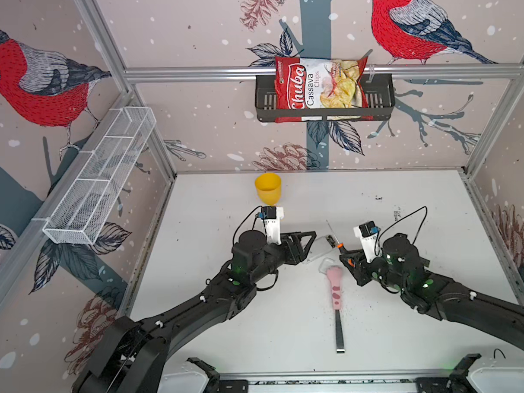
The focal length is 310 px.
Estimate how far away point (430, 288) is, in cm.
62.5
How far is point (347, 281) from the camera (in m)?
0.941
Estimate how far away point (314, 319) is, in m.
0.869
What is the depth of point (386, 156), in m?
1.235
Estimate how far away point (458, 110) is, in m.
1.082
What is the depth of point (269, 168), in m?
1.273
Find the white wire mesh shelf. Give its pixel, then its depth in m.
(123, 130), 0.919 m
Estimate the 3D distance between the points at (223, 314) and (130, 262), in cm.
58.9
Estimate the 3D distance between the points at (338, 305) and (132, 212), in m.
0.720
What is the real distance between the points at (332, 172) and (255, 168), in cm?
31.0
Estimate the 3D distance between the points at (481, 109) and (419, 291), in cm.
76.1
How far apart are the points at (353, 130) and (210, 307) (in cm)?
82.1
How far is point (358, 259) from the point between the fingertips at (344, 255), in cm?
8.7
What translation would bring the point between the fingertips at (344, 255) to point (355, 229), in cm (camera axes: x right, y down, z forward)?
1.8, -7.7, -8.0
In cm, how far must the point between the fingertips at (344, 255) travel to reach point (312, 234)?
12.1
